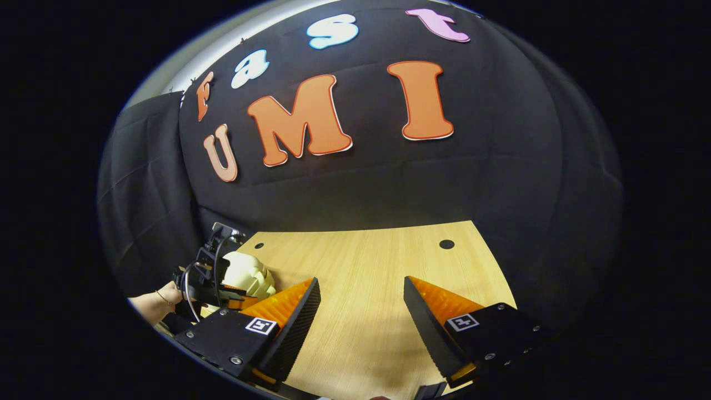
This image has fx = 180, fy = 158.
<question>between the point at [385, 260] and the suitcase at [247, 272] which is further from camera</question>
<answer>point at [385, 260]</answer>
<question>For this image, determine the depth of the point at [432, 220]. (in inches) Digits only.</question>
<answer>24.8</answer>
<question>Work out how far the point at [394, 149] is from the camera's viewpoint. (in inches) Digits only.</question>
<answer>20.0</answer>
<question>What's the depth of the point at [465, 213] in this frame? (in inches) Digits only.</question>
<answer>22.9</answer>
